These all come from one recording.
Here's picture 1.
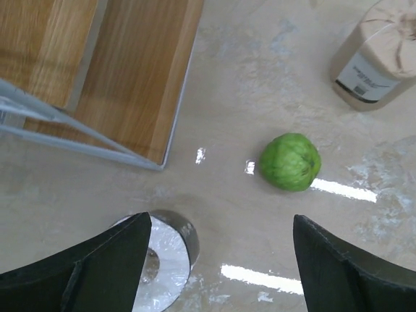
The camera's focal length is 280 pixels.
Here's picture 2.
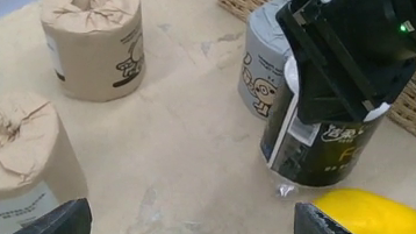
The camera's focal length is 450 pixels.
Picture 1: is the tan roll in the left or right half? right
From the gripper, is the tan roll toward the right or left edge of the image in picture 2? left
